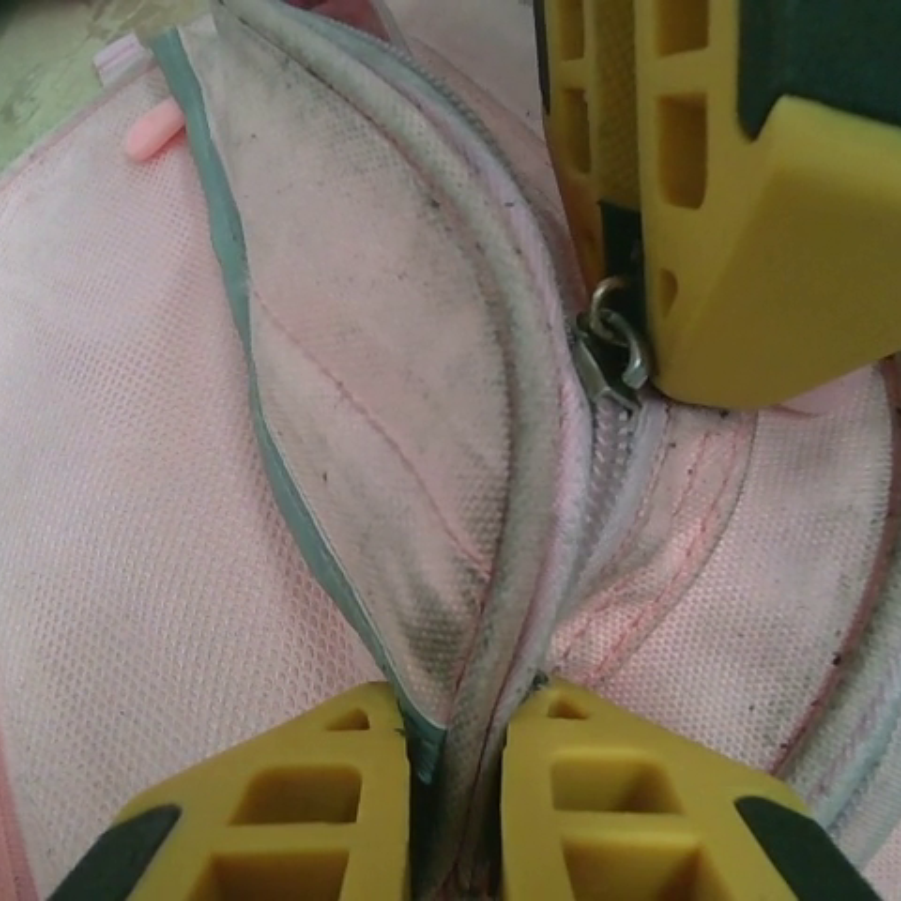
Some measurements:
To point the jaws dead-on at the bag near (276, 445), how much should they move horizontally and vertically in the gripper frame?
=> left 25 millimetres, then up 26 millimetres
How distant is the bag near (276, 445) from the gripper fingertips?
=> 44 millimetres
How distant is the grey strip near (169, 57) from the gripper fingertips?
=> 172 millimetres
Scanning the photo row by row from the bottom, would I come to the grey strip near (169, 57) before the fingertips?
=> no
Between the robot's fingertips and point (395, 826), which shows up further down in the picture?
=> point (395, 826)
